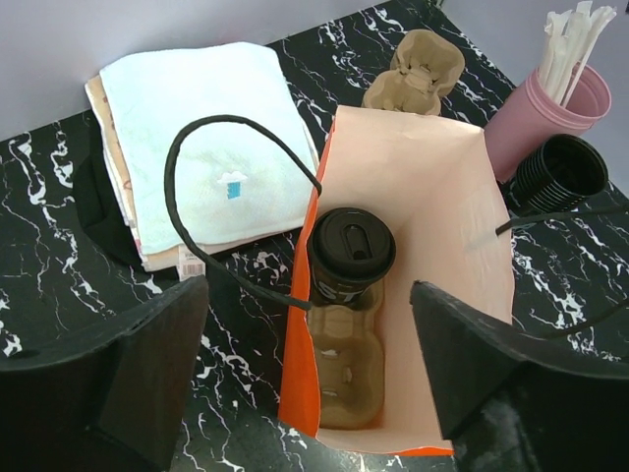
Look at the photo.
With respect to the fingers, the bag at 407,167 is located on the right.
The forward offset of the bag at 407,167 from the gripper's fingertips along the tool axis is 7 inches.
